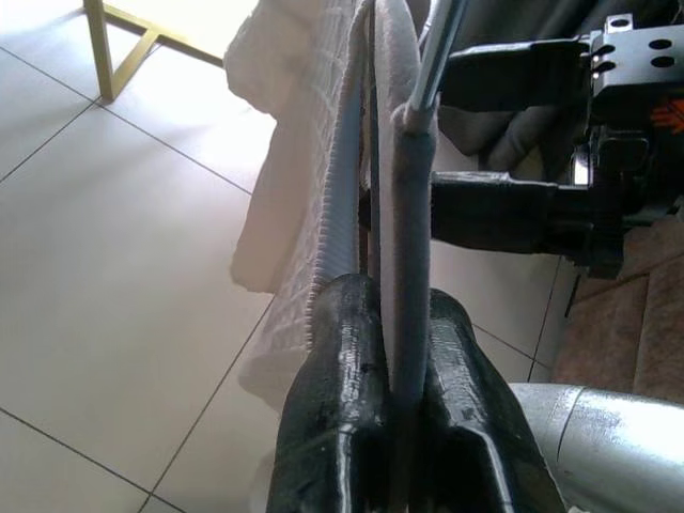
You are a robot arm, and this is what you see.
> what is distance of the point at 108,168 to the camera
876 mm
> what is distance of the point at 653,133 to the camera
134 mm
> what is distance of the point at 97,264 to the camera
814 mm
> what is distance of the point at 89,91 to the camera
928 mm
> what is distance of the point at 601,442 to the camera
321 mm
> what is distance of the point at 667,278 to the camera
820 mm
